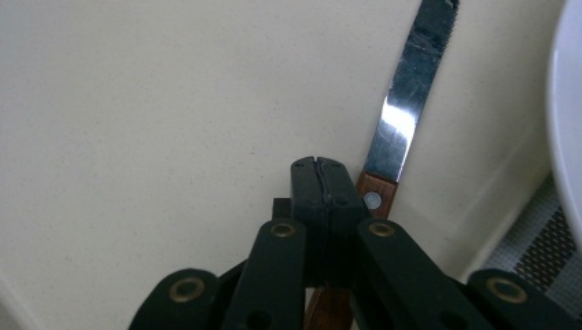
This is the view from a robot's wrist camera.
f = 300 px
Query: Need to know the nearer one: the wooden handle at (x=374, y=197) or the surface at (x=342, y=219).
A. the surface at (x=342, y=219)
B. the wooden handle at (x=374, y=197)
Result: A
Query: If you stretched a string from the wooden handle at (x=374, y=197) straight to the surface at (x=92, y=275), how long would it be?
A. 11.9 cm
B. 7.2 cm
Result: A
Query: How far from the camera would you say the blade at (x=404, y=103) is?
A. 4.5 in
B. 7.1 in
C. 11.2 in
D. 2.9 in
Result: A
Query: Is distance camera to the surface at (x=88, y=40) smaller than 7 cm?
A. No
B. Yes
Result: A
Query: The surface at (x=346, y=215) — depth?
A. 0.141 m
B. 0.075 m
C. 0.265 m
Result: B
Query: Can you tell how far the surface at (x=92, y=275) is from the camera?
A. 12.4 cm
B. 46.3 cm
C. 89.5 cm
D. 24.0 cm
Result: A
